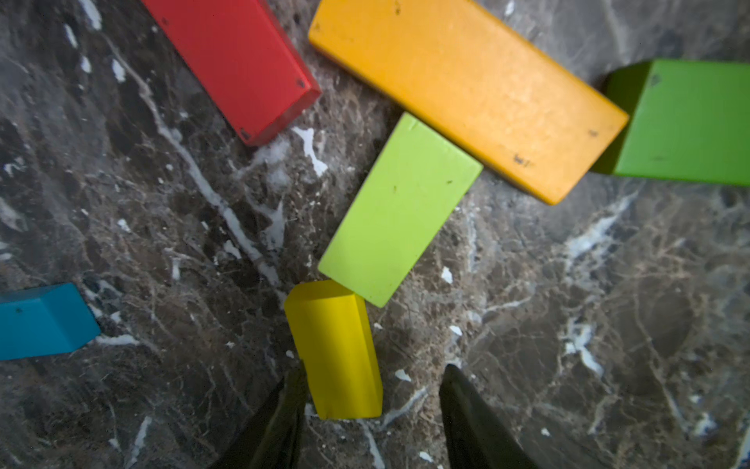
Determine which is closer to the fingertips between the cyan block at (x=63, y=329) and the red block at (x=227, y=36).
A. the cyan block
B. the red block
B. the red block
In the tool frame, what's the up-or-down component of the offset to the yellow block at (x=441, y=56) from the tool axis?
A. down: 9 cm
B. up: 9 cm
B. up: 9 cm
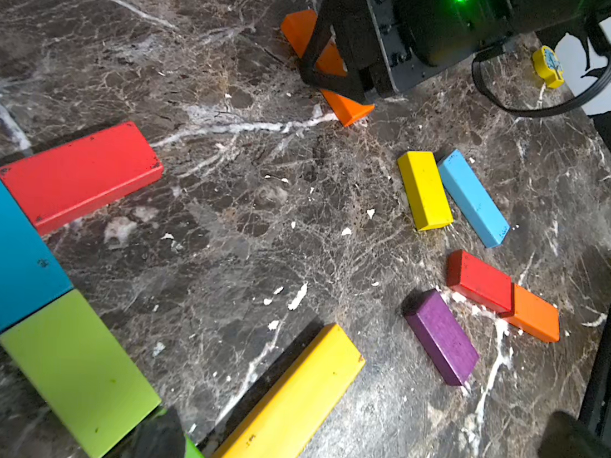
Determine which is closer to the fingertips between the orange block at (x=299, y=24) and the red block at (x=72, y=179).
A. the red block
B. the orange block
A. the red block
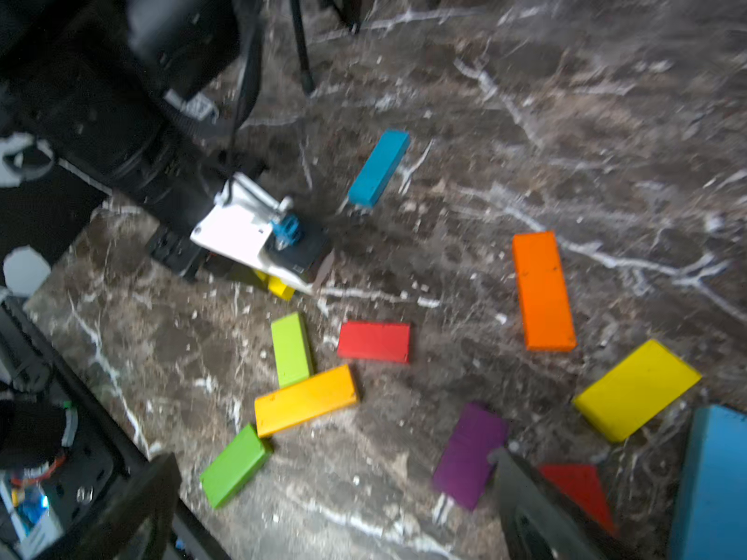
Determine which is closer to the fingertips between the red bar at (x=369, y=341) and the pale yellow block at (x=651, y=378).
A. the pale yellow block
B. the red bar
B. the red bar
